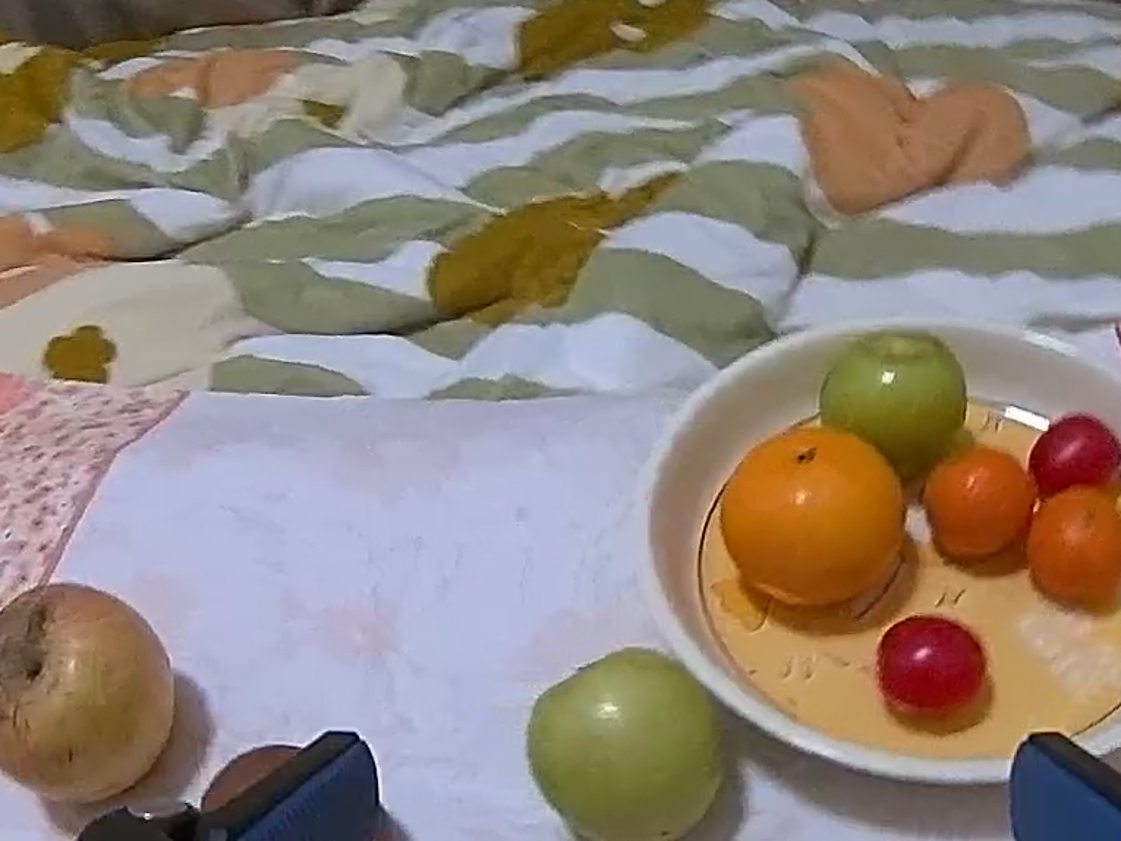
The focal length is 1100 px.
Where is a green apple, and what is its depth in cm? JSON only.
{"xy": [617, 740], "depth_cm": 28.3}
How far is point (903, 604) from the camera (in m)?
0.35
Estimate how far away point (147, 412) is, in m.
0.50
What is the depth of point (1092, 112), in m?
0.94
